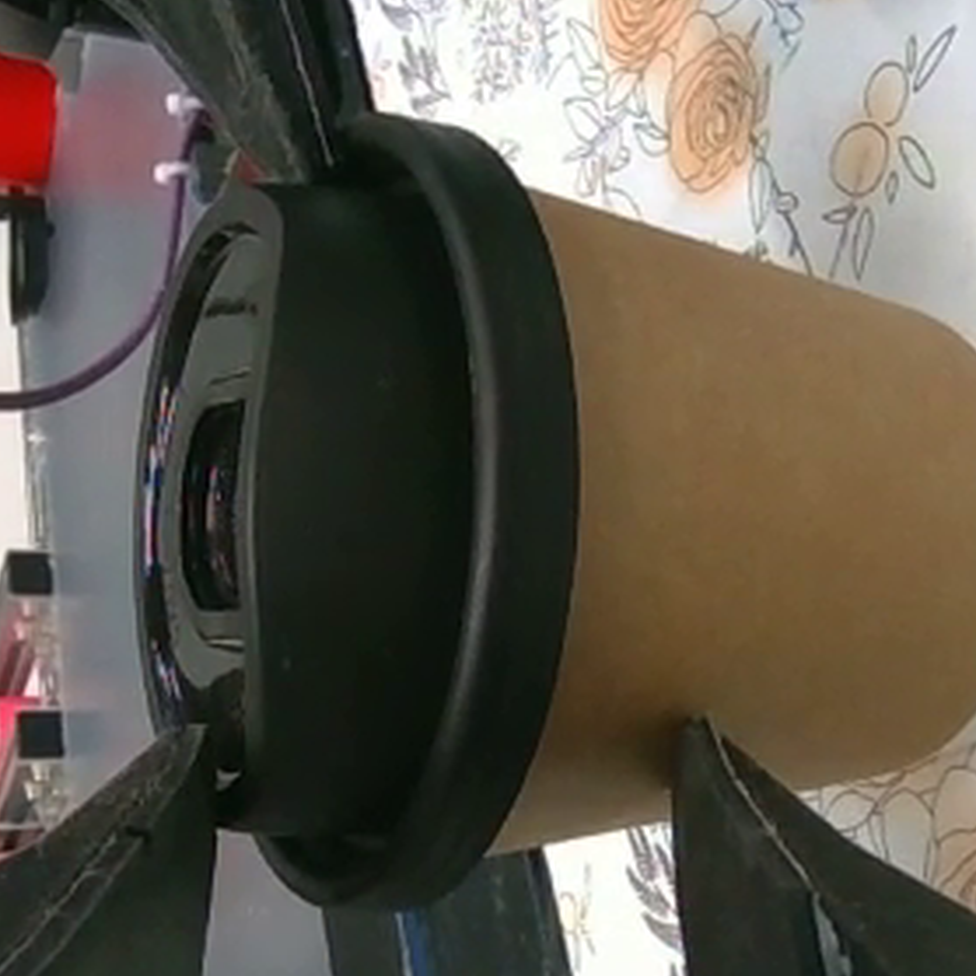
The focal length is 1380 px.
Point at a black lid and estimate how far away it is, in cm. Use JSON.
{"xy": [355, 533], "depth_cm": 12.4}
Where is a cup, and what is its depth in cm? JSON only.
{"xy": [526, 484], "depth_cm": 12.2}
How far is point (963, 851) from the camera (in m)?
0.189
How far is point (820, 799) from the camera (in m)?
0.215
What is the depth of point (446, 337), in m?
0.129
